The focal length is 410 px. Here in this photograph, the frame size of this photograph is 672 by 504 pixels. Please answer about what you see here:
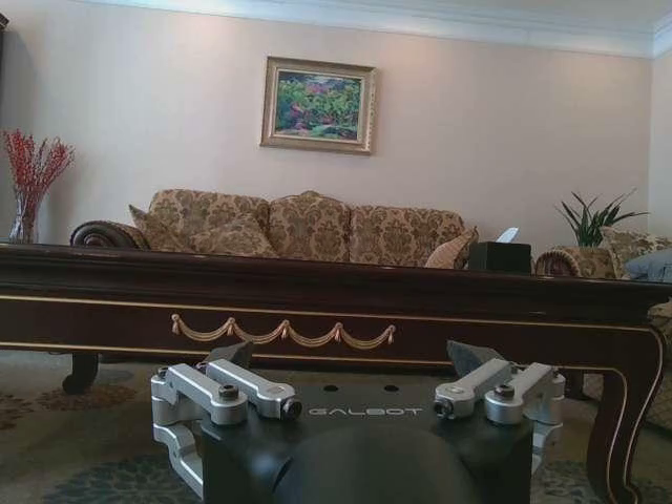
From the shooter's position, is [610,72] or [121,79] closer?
[121,79]

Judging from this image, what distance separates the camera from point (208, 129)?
2.917 m

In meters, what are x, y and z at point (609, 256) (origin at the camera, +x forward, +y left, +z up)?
(1.771, -1.217, -0.004)

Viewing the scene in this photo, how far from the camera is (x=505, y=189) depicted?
3063mm

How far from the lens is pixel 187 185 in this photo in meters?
2.890

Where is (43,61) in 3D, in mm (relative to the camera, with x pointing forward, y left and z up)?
(2844, 2000, 1360)

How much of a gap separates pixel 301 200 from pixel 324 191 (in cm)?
29.8

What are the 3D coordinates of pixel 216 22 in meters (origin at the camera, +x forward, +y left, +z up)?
(2.947, 0.819, 1.689)

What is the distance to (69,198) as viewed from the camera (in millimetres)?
2827

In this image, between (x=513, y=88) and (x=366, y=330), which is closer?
(x=366, y=330)

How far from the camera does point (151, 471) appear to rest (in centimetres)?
95.8

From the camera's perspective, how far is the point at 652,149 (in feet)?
10.301

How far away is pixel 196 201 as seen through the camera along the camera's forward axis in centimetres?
261.0

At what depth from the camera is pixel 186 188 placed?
2888mm

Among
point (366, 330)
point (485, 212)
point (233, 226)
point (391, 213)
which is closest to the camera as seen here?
point (366, 330)

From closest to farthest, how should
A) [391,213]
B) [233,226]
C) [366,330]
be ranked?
[366,330]
[233,226]
[391,213]

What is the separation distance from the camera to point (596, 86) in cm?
314.8

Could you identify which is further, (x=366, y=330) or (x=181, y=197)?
(x=181, y=197)

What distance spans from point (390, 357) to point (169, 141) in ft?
8.537

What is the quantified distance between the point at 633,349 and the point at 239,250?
185.7cm

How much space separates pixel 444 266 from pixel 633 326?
130.0cm

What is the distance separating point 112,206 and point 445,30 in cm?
274.7

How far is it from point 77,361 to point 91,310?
810mm
